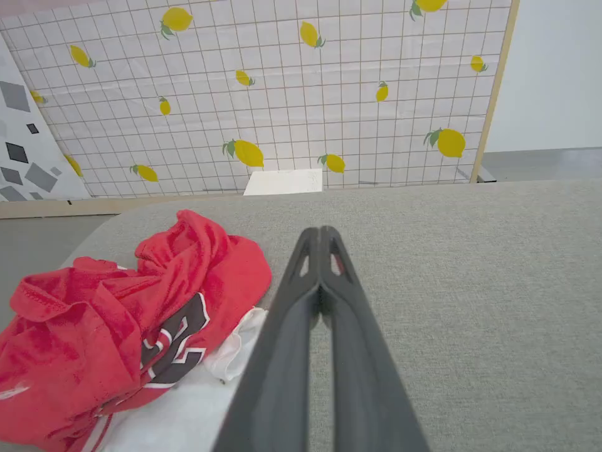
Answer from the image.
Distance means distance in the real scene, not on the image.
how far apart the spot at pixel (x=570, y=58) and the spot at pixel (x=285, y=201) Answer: 42.3 in
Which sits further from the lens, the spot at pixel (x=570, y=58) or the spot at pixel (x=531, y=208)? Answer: the spot at pixel (x=570, y=58)
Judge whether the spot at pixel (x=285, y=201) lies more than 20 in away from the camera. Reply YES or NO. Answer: NO
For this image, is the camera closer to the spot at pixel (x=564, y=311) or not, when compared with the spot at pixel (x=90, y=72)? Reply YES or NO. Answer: YES
